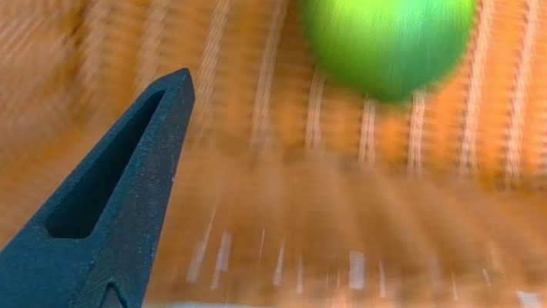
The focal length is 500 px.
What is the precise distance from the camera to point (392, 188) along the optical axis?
0.20 metres

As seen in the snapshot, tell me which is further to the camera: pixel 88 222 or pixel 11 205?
pixel 11 205

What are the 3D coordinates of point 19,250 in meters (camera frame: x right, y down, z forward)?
(-0.035, 0.013, 0.076)

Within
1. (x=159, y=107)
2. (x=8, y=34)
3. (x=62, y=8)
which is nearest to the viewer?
(x=159, y=107)

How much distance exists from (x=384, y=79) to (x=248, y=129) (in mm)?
67

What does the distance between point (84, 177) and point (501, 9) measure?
0.20m

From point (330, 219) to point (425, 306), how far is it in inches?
1.86

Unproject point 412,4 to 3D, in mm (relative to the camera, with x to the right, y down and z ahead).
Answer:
(48, -52, 165)

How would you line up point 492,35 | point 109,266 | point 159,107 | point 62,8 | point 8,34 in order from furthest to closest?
point 492,35 > point 62,8 > point 8,34 > point 159,107 > point 109,266

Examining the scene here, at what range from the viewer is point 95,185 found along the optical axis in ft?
0.29

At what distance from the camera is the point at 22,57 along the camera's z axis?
0.18 m

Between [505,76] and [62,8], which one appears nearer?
[62,8]

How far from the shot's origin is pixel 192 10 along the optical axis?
212 millimetres

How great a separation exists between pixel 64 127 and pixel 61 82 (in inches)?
0.71

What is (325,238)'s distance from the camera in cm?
16.9

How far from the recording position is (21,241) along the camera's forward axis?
0.08m

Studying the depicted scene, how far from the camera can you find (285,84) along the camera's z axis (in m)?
0.22

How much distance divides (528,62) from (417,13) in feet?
0.30

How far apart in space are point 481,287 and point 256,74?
12.3 centimetres

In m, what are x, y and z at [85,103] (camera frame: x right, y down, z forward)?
(-0.076, -0.021, 0.213)

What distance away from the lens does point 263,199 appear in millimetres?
188

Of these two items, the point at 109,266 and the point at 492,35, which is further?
the point at 492,35

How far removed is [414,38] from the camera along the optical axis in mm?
169
